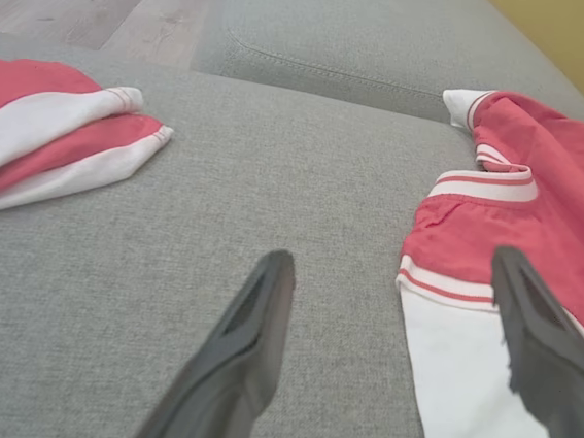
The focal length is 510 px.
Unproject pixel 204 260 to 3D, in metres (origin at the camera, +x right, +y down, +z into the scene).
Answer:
(-0.037, 0.018, 0.227)

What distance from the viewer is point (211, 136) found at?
0.313 metres

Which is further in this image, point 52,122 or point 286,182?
point 286,182

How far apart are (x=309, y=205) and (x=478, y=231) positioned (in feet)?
0.296

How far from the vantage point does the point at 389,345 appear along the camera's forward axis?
20.6 centimetres

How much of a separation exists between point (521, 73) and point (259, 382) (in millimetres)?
685

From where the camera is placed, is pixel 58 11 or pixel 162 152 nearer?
pixel 162 152

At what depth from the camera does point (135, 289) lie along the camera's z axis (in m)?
0.210

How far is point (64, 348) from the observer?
0.614 feet

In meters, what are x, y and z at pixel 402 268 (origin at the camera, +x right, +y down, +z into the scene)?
(0.051, 0.023, 0.228)

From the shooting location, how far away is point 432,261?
23.4 centimetres

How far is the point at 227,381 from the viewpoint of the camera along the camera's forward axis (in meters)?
0.076

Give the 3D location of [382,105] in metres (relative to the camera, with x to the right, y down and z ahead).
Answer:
(0.106, -0.134, 0.584)

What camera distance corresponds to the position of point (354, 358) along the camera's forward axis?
19.8 centimetres

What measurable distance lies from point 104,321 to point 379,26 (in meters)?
0.552

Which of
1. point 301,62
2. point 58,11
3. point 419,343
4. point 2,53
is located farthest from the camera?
point 58,11

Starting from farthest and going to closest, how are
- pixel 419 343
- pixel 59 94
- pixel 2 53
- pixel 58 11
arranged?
pixel 58 11 → pixel 2 53 → pixel 59 94 → pixel 419 343

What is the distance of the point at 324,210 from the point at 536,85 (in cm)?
50.9

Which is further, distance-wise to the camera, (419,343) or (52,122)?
(52,122)

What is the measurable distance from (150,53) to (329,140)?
1.074 m

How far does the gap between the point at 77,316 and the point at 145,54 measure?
3.899 feet

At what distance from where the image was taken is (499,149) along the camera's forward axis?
13.39 inches

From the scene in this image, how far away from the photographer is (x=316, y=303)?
0.218 meters
